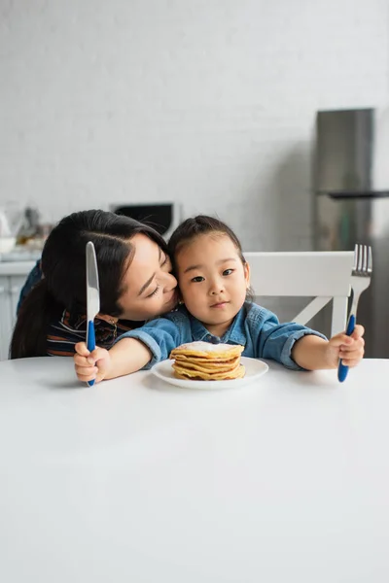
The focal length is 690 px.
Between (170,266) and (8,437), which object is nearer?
(8,437)

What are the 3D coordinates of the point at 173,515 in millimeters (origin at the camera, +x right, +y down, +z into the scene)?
(-17, 179, 554)

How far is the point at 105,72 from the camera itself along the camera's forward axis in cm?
365

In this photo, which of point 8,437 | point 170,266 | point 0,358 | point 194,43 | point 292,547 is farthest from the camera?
point 194,43

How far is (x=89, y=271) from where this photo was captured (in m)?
0.94

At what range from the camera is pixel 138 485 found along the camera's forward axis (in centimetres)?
62

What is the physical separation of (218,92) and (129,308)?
2591 mm

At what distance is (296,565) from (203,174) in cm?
326

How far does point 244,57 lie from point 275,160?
0.55 metres

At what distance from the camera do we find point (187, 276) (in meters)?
1.20

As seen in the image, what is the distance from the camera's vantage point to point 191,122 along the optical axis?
142 inches

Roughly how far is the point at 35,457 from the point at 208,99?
313 centimetres

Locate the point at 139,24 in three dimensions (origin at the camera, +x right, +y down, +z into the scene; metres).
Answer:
(-0.28, -1.38, 3.60)

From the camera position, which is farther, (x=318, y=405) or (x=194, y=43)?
(x=194, y=43)

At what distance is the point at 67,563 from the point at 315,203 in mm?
3096

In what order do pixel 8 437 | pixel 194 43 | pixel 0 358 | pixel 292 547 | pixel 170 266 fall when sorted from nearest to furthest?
pixel 292 547 → pixel 8 437 → pixel 170 266 → pixel 0 358 → pixel 194 43

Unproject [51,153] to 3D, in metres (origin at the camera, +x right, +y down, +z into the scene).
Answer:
(-0.77, -0.74, 3.71)

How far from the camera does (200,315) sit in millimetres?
1201

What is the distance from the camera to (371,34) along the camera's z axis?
11.4 ft

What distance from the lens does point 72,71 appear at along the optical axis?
12.1 ft

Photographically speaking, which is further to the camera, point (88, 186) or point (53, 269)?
point (88, 186)

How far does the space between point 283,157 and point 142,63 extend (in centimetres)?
89

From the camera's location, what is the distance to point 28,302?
1.39 meters
